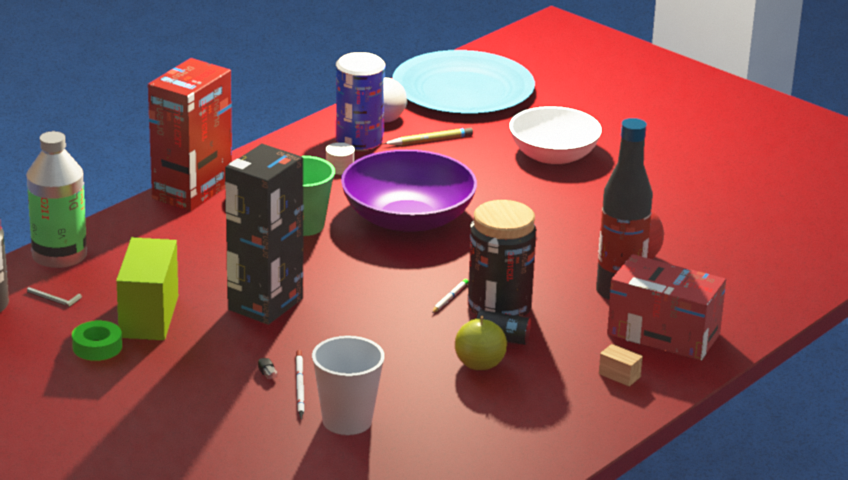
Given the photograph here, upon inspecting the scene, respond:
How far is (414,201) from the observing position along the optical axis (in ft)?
9.586

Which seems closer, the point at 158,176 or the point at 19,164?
the point at 158,176

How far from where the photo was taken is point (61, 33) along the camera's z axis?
16.058ft

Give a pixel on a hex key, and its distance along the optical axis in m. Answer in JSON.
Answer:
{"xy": [54, 298], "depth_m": 2.683}

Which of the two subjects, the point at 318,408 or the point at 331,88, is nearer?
the point at 318,408

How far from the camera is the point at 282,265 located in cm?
264.1

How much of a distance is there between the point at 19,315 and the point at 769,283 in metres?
0.926

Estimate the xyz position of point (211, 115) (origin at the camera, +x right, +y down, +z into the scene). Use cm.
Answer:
(-27.5, -16.1, 286.5)

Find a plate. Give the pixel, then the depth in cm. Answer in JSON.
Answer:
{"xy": [464, 81], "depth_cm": 324.1}

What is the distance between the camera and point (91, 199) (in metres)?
4.247

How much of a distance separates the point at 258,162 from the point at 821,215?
2.613 ft

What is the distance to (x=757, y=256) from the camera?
2831 mm

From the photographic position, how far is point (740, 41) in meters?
4.108

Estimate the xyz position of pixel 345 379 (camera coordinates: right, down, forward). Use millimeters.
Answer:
(-85, 152, 2412)

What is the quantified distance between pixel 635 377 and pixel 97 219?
75.3 centimetres

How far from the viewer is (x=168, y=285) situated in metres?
2.622

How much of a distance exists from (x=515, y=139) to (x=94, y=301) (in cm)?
65.4

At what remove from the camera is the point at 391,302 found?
8.883 feet

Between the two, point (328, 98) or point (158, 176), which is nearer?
point (158, 176)
